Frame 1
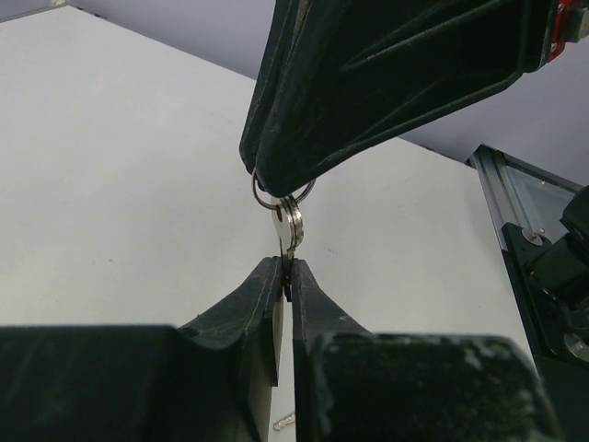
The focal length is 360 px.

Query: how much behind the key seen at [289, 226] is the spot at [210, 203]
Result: 0.234m
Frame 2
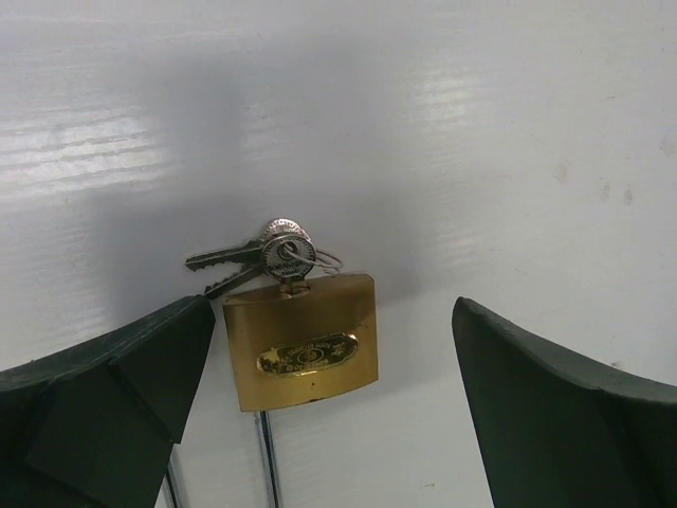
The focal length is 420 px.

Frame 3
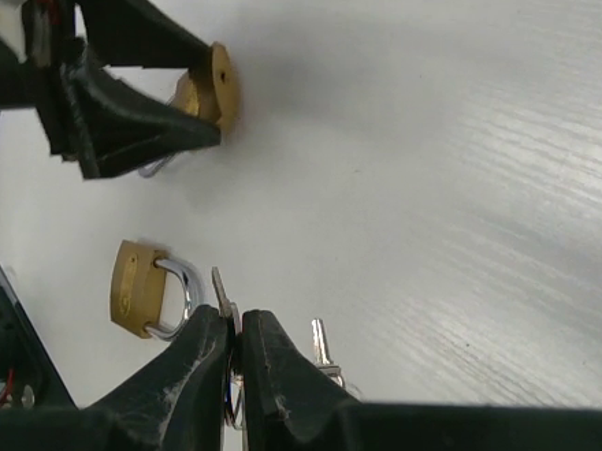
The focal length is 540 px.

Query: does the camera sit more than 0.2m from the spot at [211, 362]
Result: no
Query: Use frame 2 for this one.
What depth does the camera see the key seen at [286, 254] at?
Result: 0.149m
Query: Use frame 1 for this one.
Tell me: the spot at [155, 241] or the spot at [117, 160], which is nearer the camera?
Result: the spot at [155, 241]
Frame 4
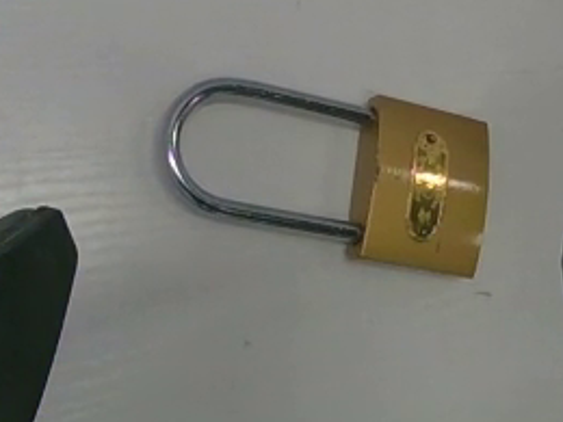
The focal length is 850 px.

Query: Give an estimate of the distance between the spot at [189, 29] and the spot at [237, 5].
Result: 0.019m
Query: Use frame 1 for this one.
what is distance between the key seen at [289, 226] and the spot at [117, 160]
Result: 0.300m
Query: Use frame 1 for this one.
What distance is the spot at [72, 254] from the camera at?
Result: 0.267m
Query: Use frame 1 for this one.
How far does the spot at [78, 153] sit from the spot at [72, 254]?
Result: 0.124m
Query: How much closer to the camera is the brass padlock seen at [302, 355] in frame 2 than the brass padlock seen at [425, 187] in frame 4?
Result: 0.131m
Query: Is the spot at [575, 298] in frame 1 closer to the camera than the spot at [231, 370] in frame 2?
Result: no
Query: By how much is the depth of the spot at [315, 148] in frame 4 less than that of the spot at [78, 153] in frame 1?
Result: 0.053m
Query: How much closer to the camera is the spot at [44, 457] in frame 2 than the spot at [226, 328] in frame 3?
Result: 0.048m
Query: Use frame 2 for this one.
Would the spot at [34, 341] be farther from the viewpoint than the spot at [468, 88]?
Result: no
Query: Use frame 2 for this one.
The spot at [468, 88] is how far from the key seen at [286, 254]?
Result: 0.096m
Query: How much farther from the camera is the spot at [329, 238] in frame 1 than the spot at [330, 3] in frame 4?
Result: 0.070m
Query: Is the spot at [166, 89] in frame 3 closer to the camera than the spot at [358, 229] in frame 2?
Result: no
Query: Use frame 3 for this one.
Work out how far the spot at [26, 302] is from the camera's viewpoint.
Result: 0.574m
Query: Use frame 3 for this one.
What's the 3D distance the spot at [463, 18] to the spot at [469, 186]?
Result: 0.076m
